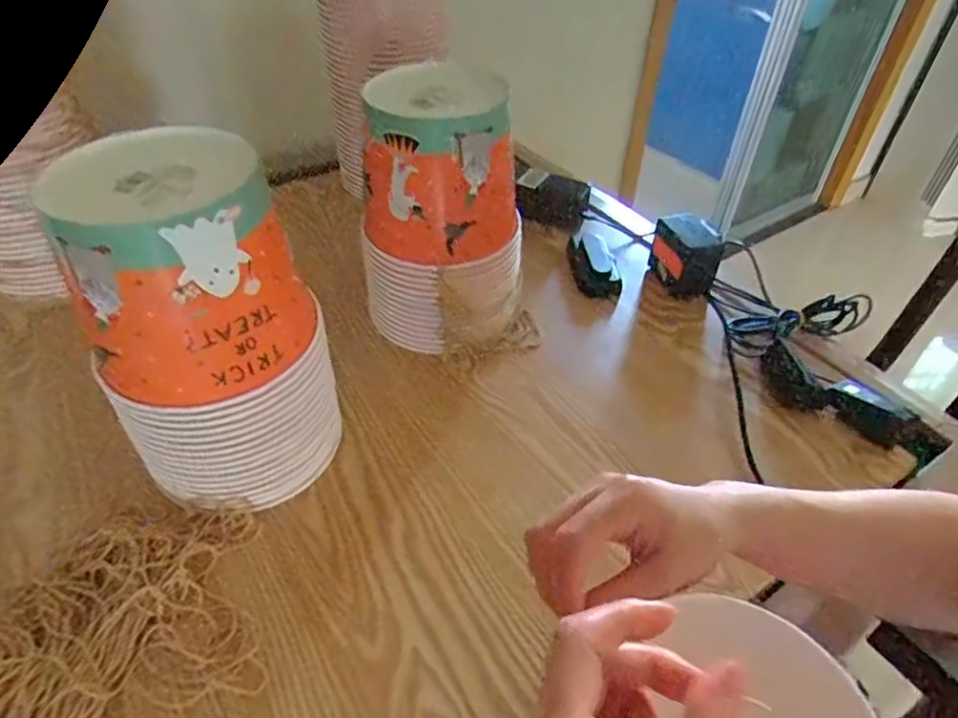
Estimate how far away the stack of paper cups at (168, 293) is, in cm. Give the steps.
Opposite edges: (132, 129), (267, 508)
Physical span ≈ 29.5 cm
Span in pixels = sqrt((267 - 132)^2 + (508 - 129)^2) = 402 px
Focal length ≈ 600 px
Distance from the camera = focal length * physical span / span in pixels = 600 * 29.5 / 402 = 44.0 cm
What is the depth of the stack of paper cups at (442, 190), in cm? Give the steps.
Opposite edges: (412, 63), (439, 355)
Physical span ≈ 29.0 cm
Span in pixels = sqrt((439 - 412)^2 + (355 - 63)^2) = 293 px
Distance from the camera = focal length * physical span / span in pixels = 600 * 29.0 / 293 = 59.4 cm
